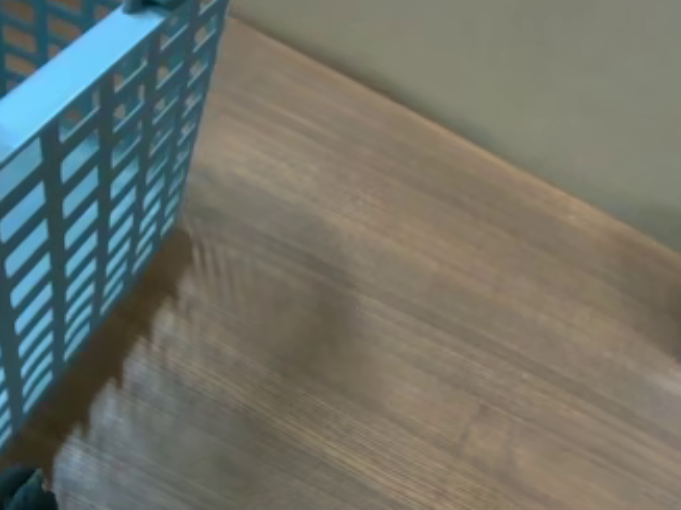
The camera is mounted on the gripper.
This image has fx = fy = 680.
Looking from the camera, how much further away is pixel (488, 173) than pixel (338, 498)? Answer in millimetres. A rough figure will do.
237
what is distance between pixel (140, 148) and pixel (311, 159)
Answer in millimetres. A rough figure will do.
294
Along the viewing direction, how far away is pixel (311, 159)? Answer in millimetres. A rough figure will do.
625
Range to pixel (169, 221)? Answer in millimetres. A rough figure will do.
480
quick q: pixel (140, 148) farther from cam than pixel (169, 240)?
no
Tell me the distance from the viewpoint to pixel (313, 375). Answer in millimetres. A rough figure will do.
485
